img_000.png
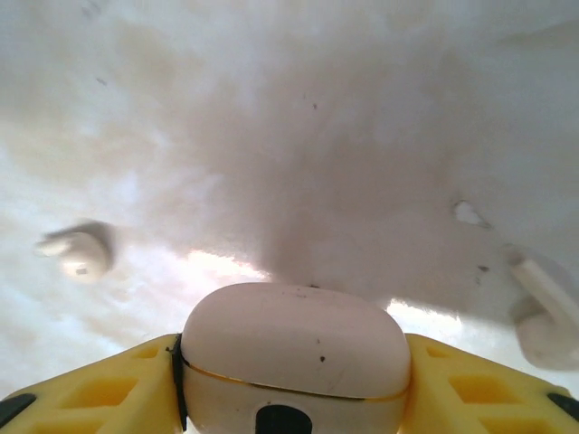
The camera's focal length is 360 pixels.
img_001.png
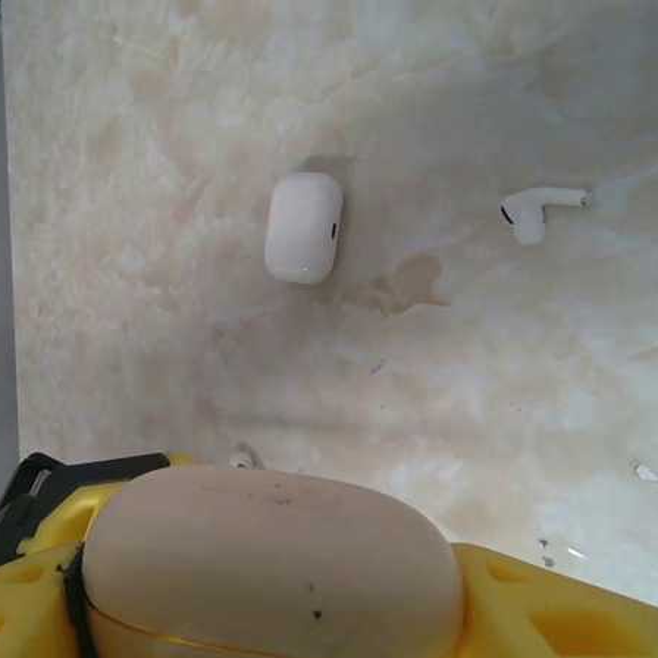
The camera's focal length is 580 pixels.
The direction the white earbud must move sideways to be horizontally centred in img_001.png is left.
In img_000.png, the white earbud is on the left.
